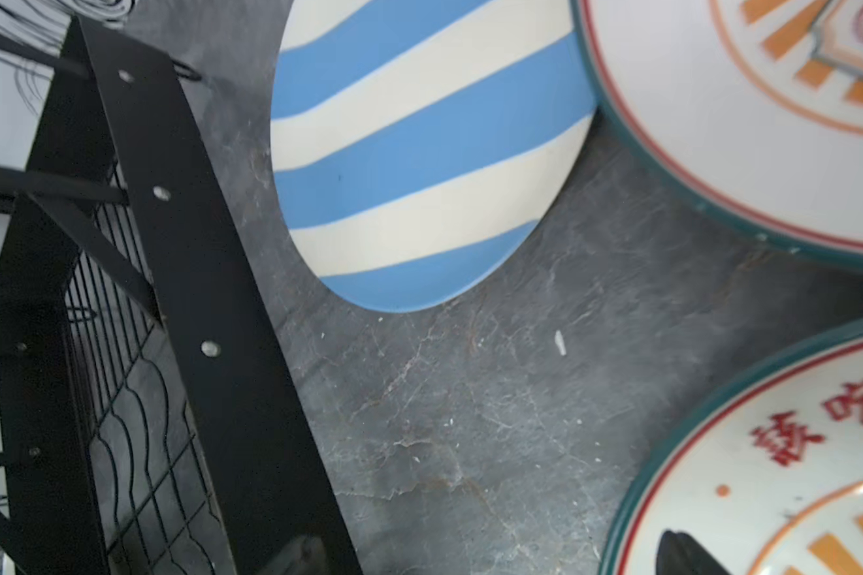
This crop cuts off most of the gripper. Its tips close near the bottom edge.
Lateral offset direction of the striped plate at (x=436, y=103) relative to the TCP: left or right? Answer: The lateral correction needed for the striped plate at (x=436, y=103) is to the left.
How much farther forward along the tool axis is the striped plate at (x=436, y=103) than the fingertips, in cm? Answer: Along the tool axis, the striped plate at (x=436, y=103) sits beyond the tool tip by 15.4 centimetres.
Is the striped plate at (x=436, y=103) higher or lower than the gripper's aim point in the wrist camera, and by what distance, in cm? Answer: In the eye-in-hand camera, the up/down gap between the gripper's aim and the striped plate at (x=436, y=103) is 7.7 centimetres up.
